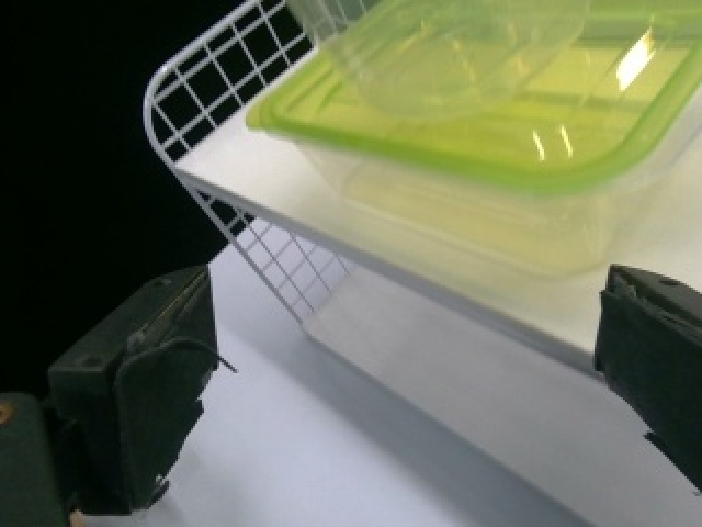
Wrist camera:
In this image, the depth of the point at (347, 394) is roughly 389 mm.
Depth-wise, of the point at (306, 88) and the point at (466, 396), the nearer is the point at (306, 88).
From the camera's viewpoint, the closer of the point at (145, 446) and the point at (446, 317) is the point at (145, 446).
The point at (481, 354) sits 345 mm from the camera.
Seen from the camera, the point at (507, 495) lies at a depth of 293 mm.
